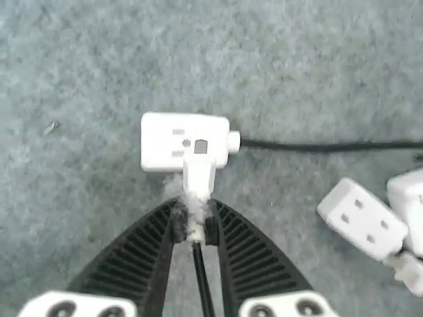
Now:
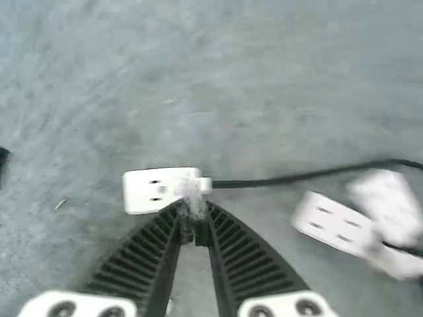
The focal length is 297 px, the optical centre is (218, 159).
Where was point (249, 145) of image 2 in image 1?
[290, 107]
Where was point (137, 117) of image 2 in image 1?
[160, 39]
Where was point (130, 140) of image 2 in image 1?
[146, 67]
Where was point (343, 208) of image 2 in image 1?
[379, 205]
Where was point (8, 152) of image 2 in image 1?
out of view
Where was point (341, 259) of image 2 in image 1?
[352, 251]
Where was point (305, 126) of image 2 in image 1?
[363, 98]
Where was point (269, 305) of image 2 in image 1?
on the gripper
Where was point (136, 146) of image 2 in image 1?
[153, 77]
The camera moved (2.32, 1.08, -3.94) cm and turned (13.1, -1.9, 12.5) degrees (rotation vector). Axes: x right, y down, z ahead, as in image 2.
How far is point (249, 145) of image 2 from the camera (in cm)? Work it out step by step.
In image 1: (290, 107)
Lens distortion: small
Corrected for the turn = (290, 107) rotated by (-13.1, 1.9, -12.5) degrees = (293, 160)
Shift in x = 293 − 249 = 44 px
Pixels from centre = 293 − 218 = 75 px
Depth = (focal length × move right − pixels from centre × move ahead) / shift = (297 × 2.32 − 75 × (-3.94)) / 44 = (689.04 − (-295.5)) / 44 = 984.54 / 44 = 22.4 cm
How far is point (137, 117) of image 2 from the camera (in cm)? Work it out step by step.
In image 1: (160, 39)
Lens distortion: small
Corrected for the turn = (160, 39) rotated by (-13.1, 1.9, -12.5) degrees = (157, 126)
Shift in x = 157 − 137 = 20 px
Pixels from centre = 157 − 218 = -61 px
Depth = (focal length × move right − pixels from centre × move ahead) / shift = (297 × 2.32 − (-61) × (-3.94)) / 20 = (689.04 − 240.34) / 20 = 448.7 / 20 = 22.4 cm
